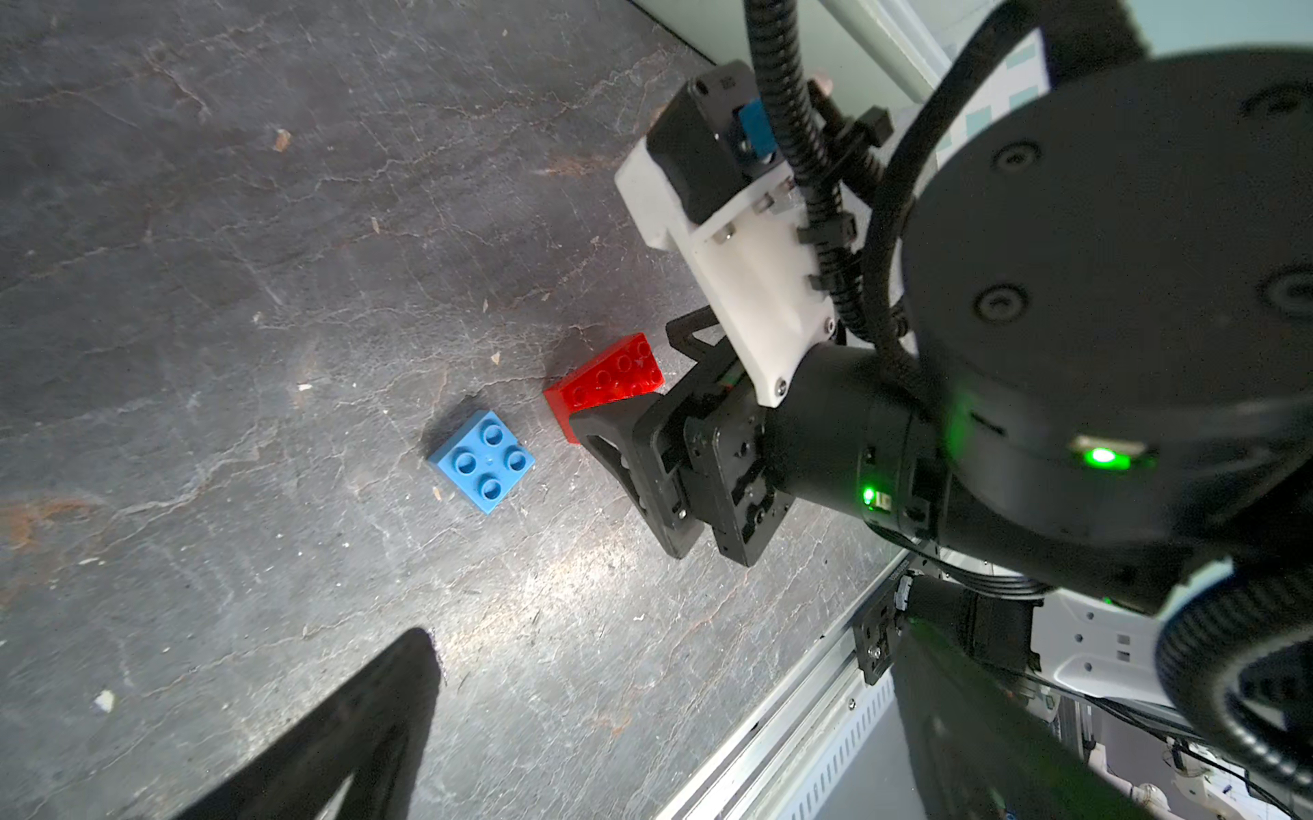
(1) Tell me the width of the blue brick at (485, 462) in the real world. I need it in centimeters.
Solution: approximately 3.4 centimeters
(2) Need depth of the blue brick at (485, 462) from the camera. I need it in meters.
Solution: approximately 0.203 meters
